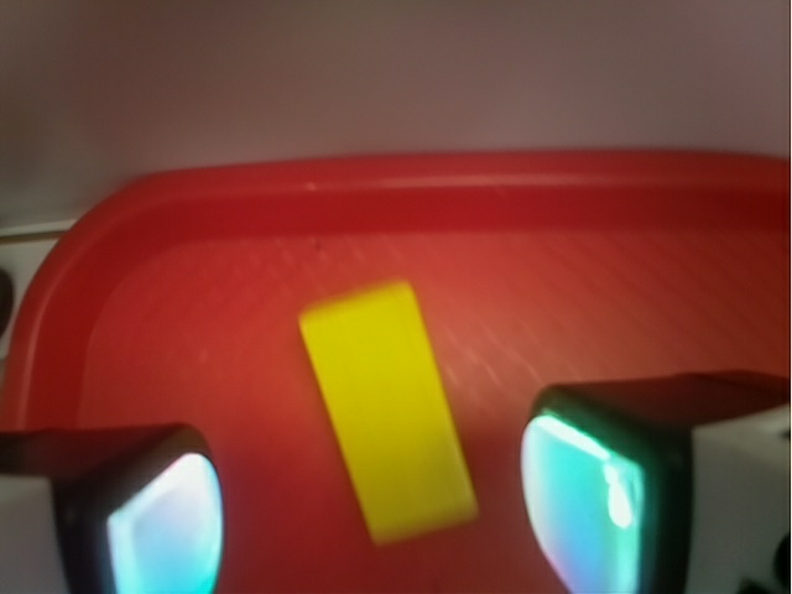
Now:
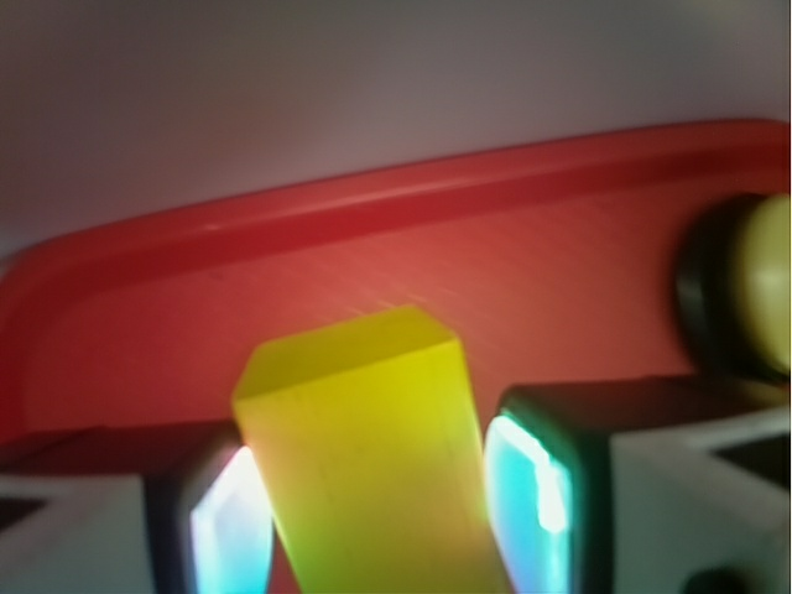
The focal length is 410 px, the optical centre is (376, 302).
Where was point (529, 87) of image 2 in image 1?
[712, 110]
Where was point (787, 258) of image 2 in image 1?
out of view
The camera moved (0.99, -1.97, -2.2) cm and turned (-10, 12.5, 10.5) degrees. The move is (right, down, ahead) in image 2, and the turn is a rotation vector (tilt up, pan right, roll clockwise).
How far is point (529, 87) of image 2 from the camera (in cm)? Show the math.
Match in image 1: (712, 110)
Lens distortion: too large to triangulate
Depth ≈ 14.6 cm
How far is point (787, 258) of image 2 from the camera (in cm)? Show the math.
Match in image 1: out of view, so can't triangulate
Depth ≈ 12.6 cm
